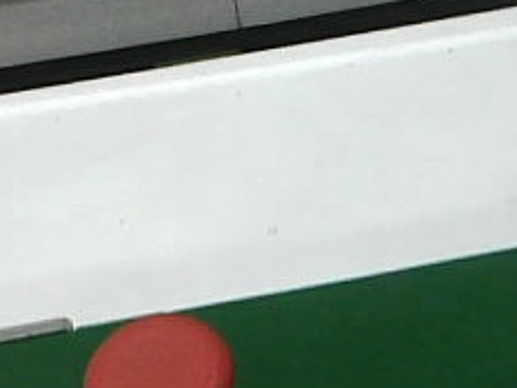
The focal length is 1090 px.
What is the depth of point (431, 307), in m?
0.370
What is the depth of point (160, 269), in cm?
47.0
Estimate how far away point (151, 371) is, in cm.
28.5
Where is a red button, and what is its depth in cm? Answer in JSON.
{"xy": [160, 375], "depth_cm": 28.4}
